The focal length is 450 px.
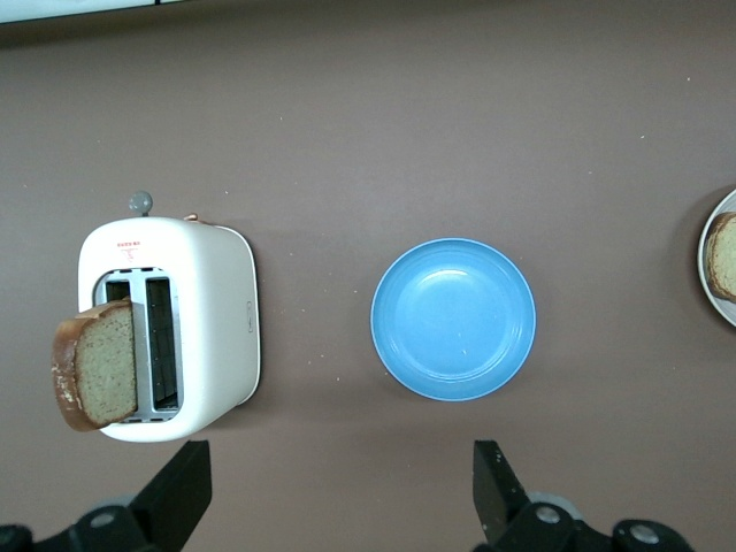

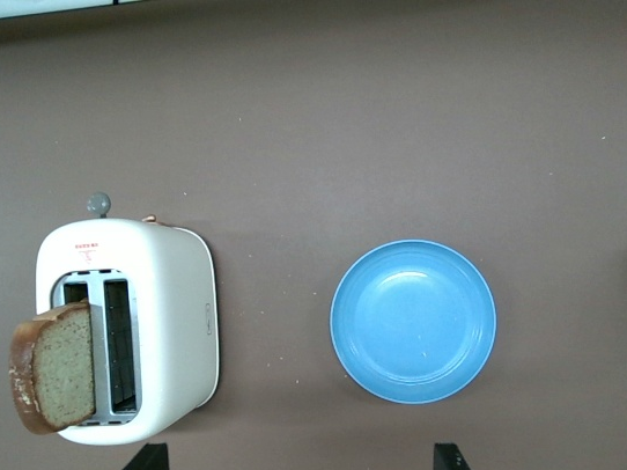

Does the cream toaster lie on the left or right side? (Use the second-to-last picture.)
Left.
